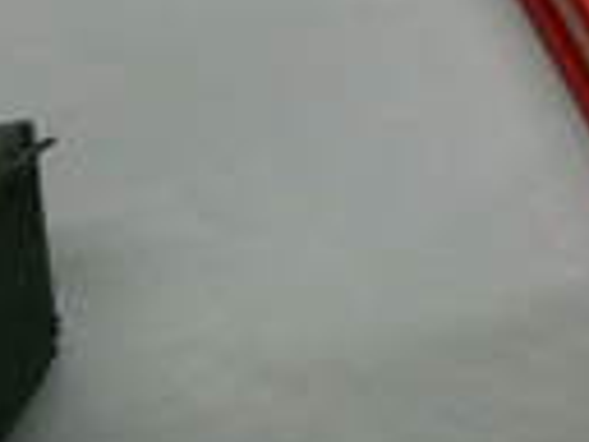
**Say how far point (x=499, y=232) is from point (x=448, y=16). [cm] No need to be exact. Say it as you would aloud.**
three centimetres

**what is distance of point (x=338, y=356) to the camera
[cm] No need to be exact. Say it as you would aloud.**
eleven centimetres

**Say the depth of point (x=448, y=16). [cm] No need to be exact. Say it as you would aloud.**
thirteen centimetres

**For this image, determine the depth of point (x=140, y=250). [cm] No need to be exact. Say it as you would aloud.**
eleven centimetres

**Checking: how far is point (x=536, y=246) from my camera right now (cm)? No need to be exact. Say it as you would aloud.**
eleven centimetres

